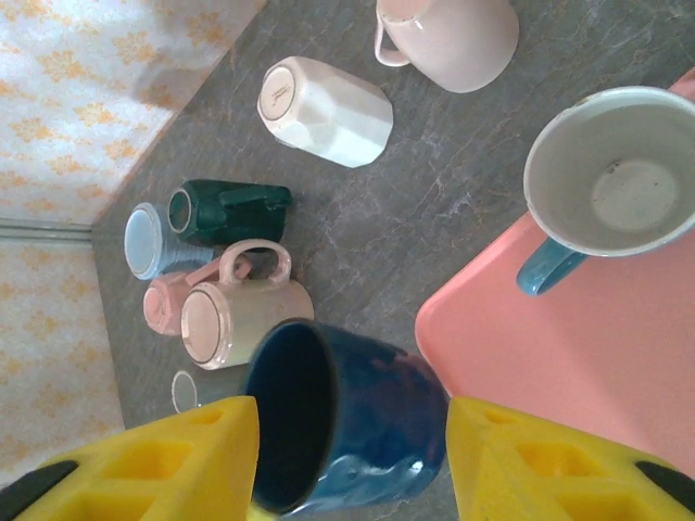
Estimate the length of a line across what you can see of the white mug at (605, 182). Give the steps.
Actual span ≈ 8.1 cm
Edges: (605, 91), (605, 256)
Span in pixels = 256 - 91 = 165 px
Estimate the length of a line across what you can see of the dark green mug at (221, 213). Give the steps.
Actual span ≈ 12.7 cm
Edges: (168, 209), (285, 219)
Span in pixels = √((285 - 168)² + (219 - 209)²) = 117 px
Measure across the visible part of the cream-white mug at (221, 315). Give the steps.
Actual span ≈ 13.1 cm
Edges: (184, 341), (290, 269)
Span in pixels = √((290 - 184)² + (341 - 269)²) = 128 px
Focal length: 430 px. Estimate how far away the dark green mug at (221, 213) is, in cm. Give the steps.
Depth = focal length × actual span / span in pixels = 430 × 12.7 / 117 = 46.7 cm
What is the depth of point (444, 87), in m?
0.367
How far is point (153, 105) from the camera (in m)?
0.651
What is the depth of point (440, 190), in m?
0.379
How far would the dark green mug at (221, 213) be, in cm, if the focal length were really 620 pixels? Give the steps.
Depth = focal length × actual span / span in pixels = 620 × 12.7 / 117 = 67.3 cm
